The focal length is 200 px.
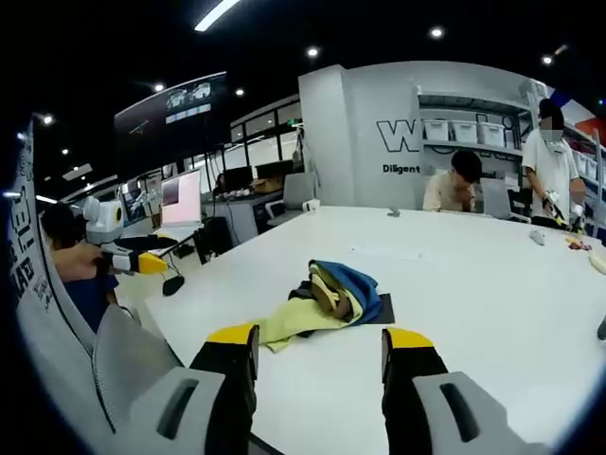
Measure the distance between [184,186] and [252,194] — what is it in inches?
71.89

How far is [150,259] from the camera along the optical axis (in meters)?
0.20

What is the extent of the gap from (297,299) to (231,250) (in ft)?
1.66

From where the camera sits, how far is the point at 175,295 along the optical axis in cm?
50.2

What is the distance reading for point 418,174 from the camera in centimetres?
235.8

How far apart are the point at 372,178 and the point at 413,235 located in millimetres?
2192

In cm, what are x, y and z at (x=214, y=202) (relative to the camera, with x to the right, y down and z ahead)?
(-141.9, -50.5, 261.2)

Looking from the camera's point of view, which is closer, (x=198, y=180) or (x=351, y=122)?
(x=198, y=180)

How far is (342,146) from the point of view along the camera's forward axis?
251.9cm

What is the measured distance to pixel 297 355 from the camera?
305 mm

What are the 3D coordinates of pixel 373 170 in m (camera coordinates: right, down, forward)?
(0.867, -0.961, 2.662)

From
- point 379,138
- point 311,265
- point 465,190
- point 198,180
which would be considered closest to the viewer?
point 311,265

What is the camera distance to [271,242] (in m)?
0.84

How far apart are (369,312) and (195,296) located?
474 mm

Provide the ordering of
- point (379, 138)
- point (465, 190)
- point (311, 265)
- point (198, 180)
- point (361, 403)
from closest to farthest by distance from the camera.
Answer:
1. point (361, 403)
2. point (311, 265)
3. point (198, 180)
4. point (465, 190)
5. point (379, 138)

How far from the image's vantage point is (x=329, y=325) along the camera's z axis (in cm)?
35.8

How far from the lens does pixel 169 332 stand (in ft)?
1.14

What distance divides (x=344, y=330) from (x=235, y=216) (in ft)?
8.07

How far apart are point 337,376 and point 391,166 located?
2.77m

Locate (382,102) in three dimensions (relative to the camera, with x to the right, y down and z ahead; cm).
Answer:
(96.5, -187.8, 221.5)

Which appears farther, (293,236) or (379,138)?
(379,138)

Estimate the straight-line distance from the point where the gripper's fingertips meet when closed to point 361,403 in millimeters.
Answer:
202

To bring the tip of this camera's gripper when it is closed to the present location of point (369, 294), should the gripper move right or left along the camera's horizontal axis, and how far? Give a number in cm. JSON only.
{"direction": "right", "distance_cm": 10.4}

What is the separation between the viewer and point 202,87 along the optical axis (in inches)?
22.18

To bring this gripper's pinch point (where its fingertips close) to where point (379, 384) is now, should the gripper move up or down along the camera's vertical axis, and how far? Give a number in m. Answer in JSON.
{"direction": "down", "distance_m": 0.164}

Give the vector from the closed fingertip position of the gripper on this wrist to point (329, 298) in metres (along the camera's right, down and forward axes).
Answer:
(0.021, 0.060, 0.241)
